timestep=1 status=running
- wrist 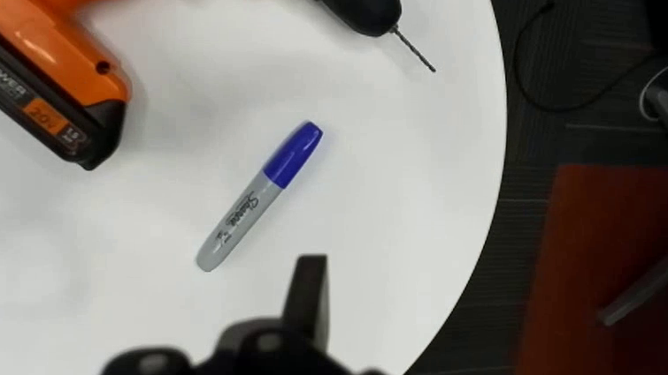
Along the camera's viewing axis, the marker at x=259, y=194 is 464 mm out.
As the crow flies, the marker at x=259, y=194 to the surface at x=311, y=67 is 97 mm.
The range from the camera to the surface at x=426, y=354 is 1572 mm.
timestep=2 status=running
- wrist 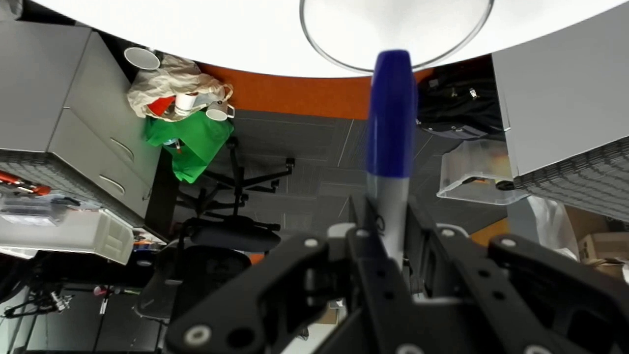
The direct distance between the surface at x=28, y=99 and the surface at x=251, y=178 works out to 1522 mm.
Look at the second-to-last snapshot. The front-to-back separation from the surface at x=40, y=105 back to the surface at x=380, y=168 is 139 mm.
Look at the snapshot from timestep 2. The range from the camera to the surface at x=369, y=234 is 127 mm.
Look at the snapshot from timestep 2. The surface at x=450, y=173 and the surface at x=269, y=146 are 1094 mm apart.
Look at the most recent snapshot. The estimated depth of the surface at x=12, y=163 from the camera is 1042 mm.
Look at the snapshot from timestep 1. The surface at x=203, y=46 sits 442 mm from the camera.
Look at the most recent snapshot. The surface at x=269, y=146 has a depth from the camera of 2200 mm.
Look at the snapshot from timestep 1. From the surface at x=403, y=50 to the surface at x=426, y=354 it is 1227 mm.
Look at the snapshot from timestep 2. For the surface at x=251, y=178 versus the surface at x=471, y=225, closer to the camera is the surface at x=251, y=178.
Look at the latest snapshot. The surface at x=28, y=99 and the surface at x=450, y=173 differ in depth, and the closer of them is the surface at x=28, y=99.
